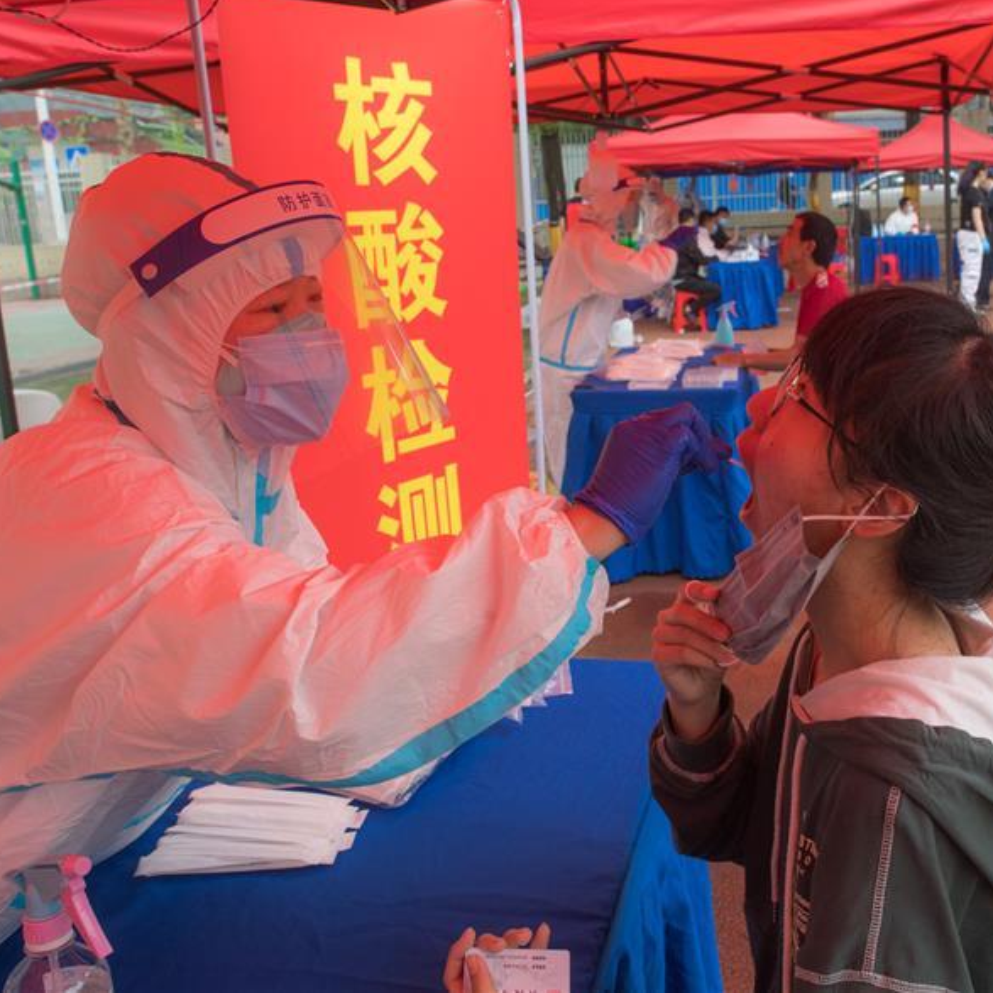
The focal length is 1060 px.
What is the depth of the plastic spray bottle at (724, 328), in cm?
629.7
